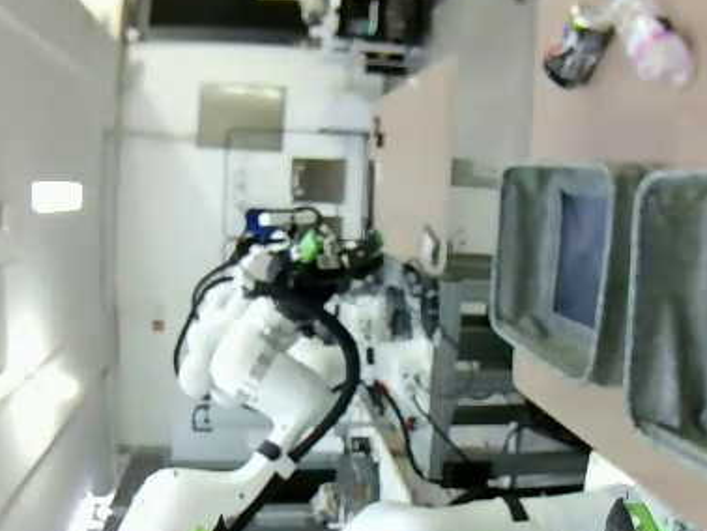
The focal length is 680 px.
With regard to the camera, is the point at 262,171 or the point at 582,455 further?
the point at 262,171

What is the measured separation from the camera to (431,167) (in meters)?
1.87

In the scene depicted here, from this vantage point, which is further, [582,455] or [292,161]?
[292,161]

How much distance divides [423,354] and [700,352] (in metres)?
1.36

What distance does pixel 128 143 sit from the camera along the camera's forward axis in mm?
5513

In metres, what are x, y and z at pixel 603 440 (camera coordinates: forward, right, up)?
(0.733, 0.289, -0.197)

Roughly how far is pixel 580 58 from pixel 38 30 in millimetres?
3599

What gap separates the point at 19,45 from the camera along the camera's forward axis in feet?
10.60

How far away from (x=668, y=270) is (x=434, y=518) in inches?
17.48

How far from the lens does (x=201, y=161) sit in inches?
219.55

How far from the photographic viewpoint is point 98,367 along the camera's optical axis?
191.39 inches

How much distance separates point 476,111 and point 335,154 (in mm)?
2049

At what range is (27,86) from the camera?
133.52 inches

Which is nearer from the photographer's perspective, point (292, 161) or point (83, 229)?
point (83, 229)

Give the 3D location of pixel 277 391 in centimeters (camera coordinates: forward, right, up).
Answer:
(91.5, -10.4, -17.0)

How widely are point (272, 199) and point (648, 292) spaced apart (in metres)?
5.19

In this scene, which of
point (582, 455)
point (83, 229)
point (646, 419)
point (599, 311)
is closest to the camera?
point (646, 419)

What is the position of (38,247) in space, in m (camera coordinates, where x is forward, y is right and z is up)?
(3.684, -1.824, 0.142)

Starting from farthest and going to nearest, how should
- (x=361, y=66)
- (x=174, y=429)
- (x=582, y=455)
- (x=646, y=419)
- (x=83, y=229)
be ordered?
(x=361, y=66)
(x=174, y=429)
(x=83, y=229)
(x=582, y=455)
(x=646, y=419)

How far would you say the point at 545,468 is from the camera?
223.4 centimetres

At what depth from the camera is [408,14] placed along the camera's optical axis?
15.716 ft

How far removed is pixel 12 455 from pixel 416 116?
2635mm

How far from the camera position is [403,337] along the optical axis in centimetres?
199.4
